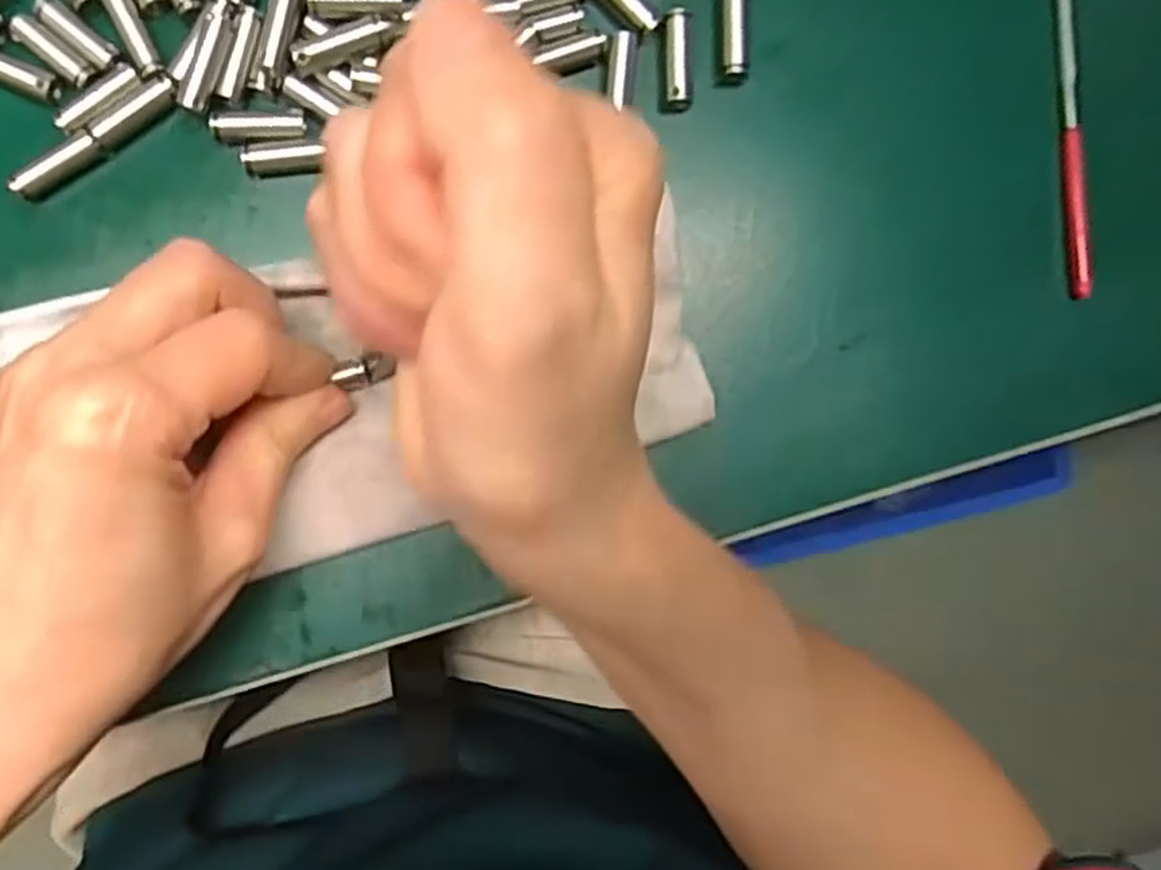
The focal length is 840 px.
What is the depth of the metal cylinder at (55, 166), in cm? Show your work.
Edge pixels: (16, 195), (97, 141)
Real size ≈ 2.6 cm
Size in the image = √((97 − 16)² + (195 − 141)²) = 97 px
Depth = focal length × real size ÷ size in the image = 840 × 2.6 ÷ 97 = 22.5 cm
